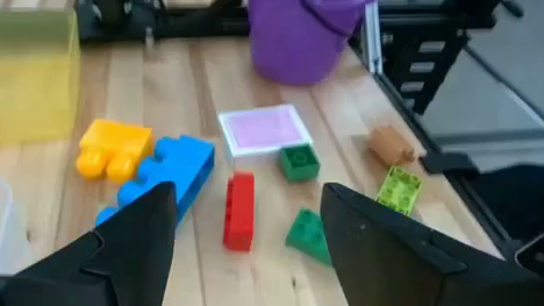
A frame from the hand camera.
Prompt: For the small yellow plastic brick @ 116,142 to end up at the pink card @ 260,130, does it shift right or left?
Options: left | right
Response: right

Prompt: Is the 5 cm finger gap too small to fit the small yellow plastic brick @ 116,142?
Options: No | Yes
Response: Yes

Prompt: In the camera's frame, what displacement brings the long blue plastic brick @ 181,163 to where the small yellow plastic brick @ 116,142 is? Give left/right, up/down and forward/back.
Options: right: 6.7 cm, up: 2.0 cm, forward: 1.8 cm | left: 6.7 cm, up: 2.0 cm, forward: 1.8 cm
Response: left: 6.7 cm, up: 2.0 cm, forward: 1.8 cm

